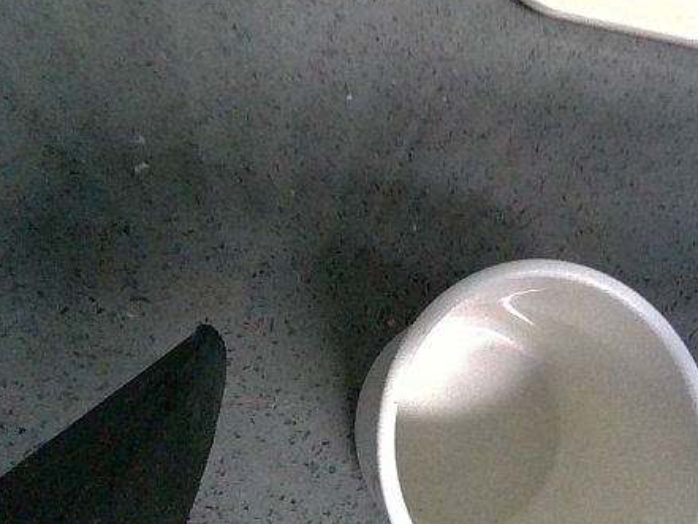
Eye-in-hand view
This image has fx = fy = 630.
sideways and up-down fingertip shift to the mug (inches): right 1.5; down 4.9
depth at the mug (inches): 9.6
